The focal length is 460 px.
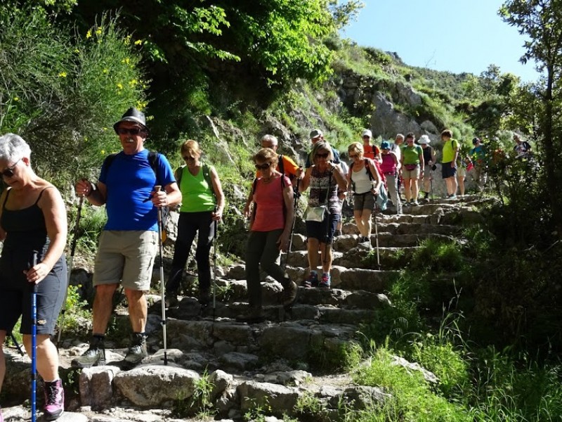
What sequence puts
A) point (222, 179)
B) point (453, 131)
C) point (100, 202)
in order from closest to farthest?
point (100, 202)
point (222, 179)
point (453, 131)

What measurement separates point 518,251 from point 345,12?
27.4m

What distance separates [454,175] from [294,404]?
10947 millimetres

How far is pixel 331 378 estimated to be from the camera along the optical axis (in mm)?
4547

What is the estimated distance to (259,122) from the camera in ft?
47.3

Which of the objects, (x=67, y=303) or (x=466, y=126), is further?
(x=466, y=126)

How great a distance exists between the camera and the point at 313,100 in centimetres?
1895

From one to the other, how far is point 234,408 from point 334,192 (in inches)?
153

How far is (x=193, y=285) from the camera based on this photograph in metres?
7.32

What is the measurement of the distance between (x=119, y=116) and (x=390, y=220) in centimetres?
621

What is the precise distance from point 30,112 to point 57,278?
16.3 ft

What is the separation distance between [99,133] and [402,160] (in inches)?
302

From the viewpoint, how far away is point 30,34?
7312mm

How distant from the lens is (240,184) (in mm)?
10938

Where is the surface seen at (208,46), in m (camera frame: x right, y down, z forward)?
(-1.79, -4.10, 11.52)

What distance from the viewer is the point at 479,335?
17.8 ft

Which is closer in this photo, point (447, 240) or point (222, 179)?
point (447, 240)

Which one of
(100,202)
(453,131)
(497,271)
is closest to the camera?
(100,202)

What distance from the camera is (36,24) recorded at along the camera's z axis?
24.5ft

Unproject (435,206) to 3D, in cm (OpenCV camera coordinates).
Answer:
(373, -11, 1120)

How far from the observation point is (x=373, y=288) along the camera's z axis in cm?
729

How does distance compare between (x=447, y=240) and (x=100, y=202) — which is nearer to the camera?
(x=100, y=202)

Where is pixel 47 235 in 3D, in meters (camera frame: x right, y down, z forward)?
(-1.79, 0.19, 3.54)
